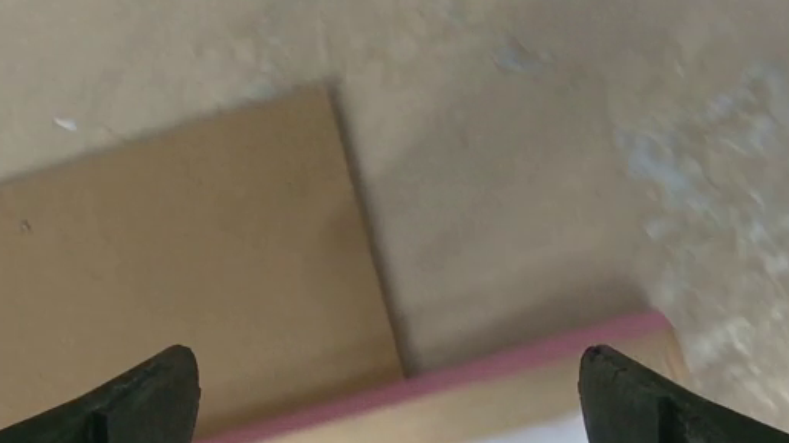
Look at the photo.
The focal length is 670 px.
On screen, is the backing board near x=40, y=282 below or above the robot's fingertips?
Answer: The backing board near x=40, y=282 appears above the robot's fingertips in the picture.
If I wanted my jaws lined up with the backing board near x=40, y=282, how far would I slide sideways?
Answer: Roughly 114 mm to the left for the backing board near x=40, y=282.
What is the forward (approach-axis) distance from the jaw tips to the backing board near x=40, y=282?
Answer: 55 mm from the fingertips.
